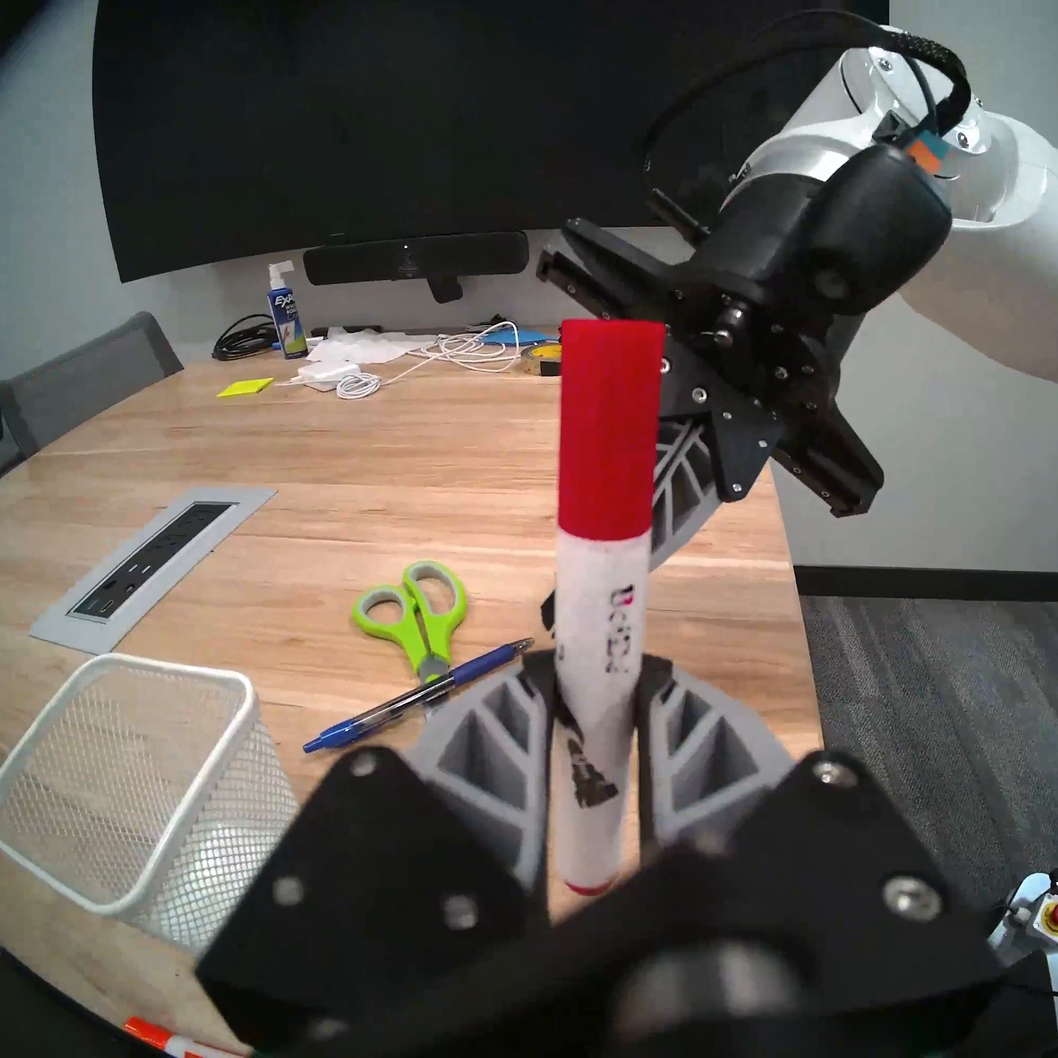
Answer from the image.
In real life, the red cap at x=611, y=358 is about 3.6 cm long.
A grasp on the red cap at x=611, y=358 requires a jaw opening of about 1.6 cm.
Comparing the red cap at x=611, y=358 with the scissors at x=421, y=630, the object at greater depth is the scissors.
